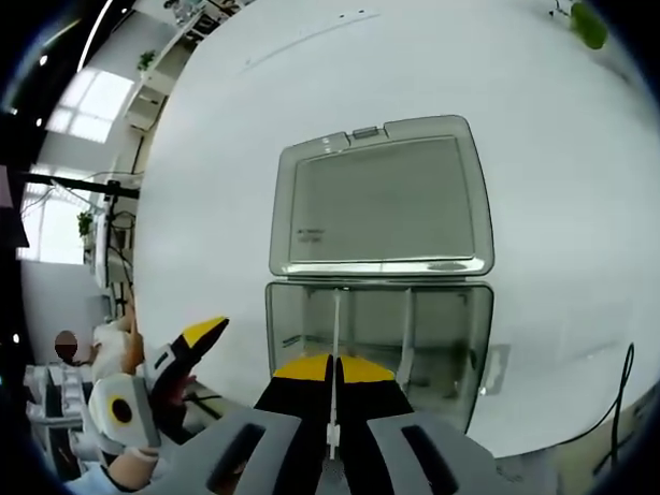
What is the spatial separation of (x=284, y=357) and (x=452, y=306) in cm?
14.3

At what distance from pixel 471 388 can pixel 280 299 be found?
0.18 m

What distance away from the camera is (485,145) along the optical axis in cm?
14.3

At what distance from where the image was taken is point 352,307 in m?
0.19

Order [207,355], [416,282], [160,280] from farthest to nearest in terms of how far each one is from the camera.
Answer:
[160,280] → [207,355] → [416,282]

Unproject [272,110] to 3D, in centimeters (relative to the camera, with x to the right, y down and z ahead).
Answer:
(-7.6, -18.1, 25.3)

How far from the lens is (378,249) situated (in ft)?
0.50

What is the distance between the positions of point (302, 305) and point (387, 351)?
8.8 cm

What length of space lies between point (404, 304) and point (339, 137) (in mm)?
144

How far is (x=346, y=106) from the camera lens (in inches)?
8.03

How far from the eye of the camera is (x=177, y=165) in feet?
1.21

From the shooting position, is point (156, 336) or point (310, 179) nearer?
point (310, 179)

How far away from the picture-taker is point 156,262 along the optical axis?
1.260ft

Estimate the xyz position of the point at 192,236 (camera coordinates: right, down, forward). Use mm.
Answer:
(-213, -18, 308)

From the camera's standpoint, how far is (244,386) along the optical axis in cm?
24.2

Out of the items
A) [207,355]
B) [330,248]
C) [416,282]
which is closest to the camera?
[416,282]

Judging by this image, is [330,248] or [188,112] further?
[188,112]

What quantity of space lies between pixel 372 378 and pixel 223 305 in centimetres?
23.8

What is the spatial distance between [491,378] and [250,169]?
33.2cm

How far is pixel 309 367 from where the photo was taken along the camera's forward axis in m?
0.09

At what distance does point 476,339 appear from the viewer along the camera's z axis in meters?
0.14

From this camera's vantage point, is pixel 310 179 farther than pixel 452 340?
Yes

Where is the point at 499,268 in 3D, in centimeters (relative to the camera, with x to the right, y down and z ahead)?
(12.7, 1.5, 13.6)
